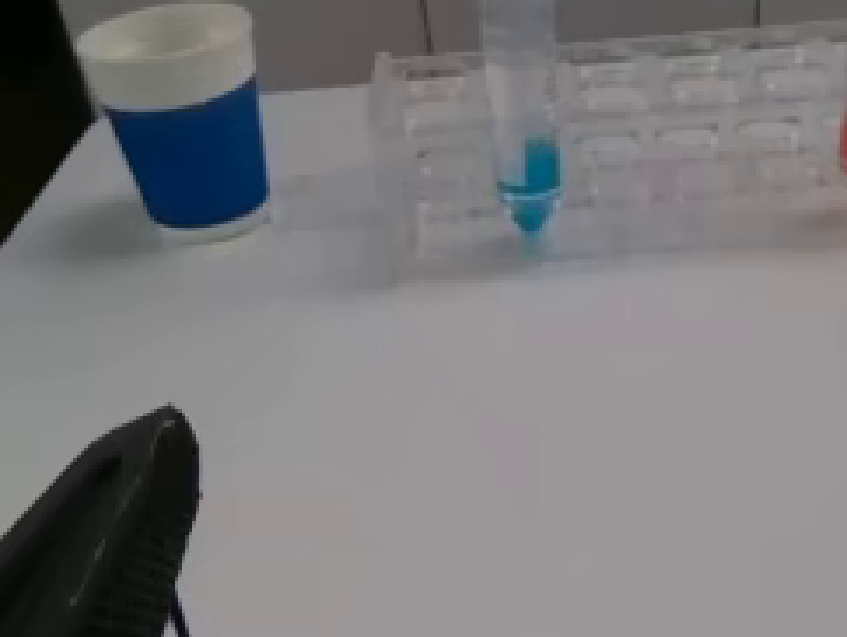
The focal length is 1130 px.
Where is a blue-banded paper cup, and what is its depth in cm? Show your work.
Position in the image: (187, 141)
Endpoints: (161, 9), (185, 238)
Size in the image = sqrt((185 - 161)^2 + (238 - 9)^2) = 230 px
Real size ≈ 10.6 cm
Depth = focal length * real size / size in the image = 1130 * 10.6 / 230 = 52.1 cm
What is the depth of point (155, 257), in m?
0.534
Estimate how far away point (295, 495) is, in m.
0.391
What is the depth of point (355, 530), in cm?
37.4
